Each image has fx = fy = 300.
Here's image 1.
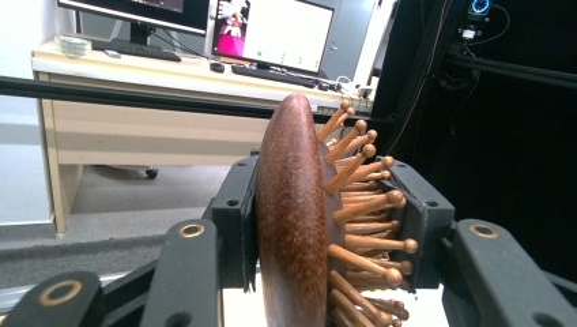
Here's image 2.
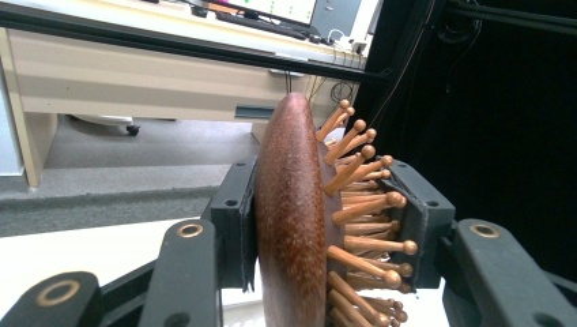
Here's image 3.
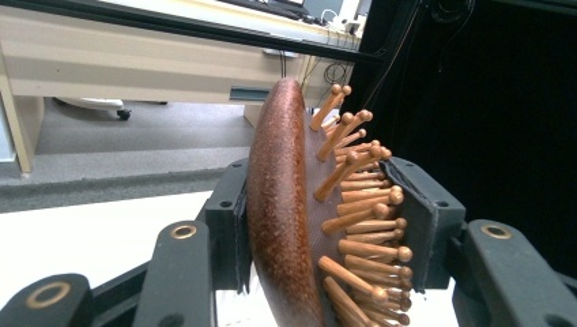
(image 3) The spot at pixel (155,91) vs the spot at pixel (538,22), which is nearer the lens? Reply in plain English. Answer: Of the spot at pixel (155,91) and the spot at pixel (538,22), the one in front from the camera's view is the spot at pixel (538,22).
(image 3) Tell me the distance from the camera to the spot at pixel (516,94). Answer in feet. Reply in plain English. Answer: The depth of the spot at pixel (516,94) is 3.4 ft.
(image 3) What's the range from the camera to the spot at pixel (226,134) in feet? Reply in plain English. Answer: From the lens, the spot at pixel (226,134) is about 6.0 ft away.
